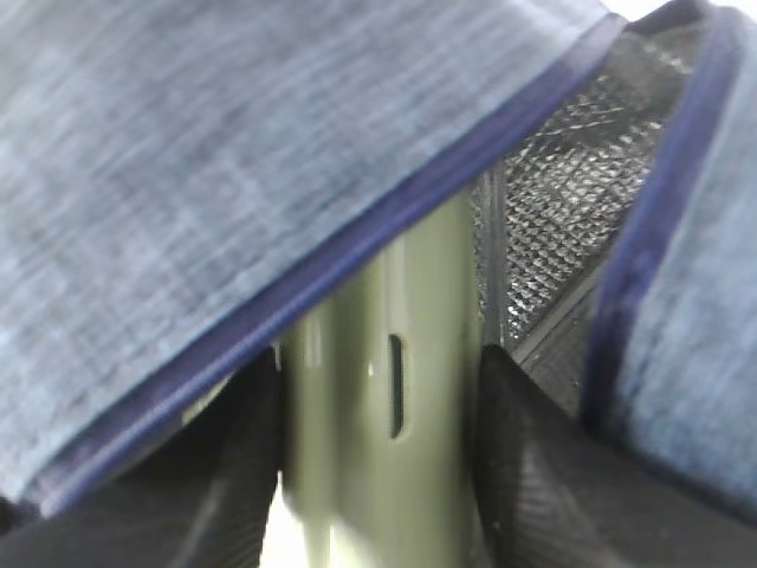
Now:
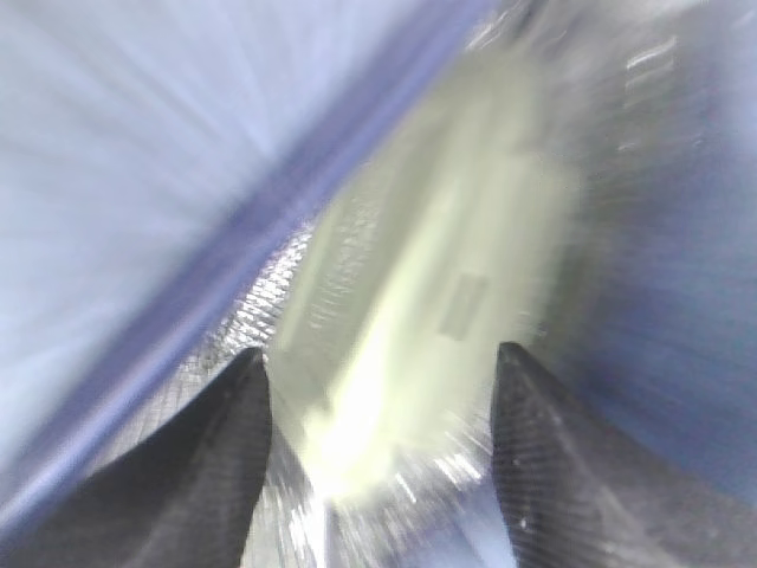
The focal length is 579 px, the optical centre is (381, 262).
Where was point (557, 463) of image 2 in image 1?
on the gripper
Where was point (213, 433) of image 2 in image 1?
on the gripper
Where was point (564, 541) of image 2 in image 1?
on the gripper
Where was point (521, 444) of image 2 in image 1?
on the gripper
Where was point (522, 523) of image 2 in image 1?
on the gripper
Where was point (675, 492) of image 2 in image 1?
on the gripper
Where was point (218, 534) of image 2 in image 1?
on the gripper
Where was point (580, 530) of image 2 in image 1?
on the gripper
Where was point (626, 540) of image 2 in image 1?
on the gripper
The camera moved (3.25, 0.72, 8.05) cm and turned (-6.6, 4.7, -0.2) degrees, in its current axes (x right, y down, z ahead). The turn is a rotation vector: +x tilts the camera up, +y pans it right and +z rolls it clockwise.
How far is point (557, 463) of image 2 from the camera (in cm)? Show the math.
In image 1: it moves with the camera, so can't triangulate
Estimated depth ≈ 8.1 cm
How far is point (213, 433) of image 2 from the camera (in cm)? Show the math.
In image 1: it moves with the camera, so can't triangulate
Estimated depth ≈ 8.4 cm
